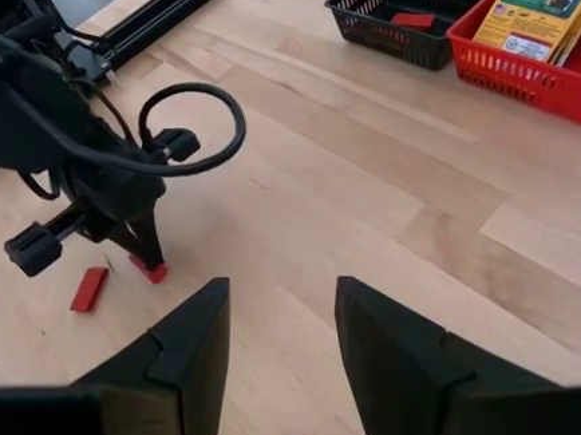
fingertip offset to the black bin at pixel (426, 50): right: 0.177 m; up: 0.065 m; forward: 0.394 m
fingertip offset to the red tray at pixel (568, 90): right: 0.267 m; up: 0.031 m; forward: 0.294 m
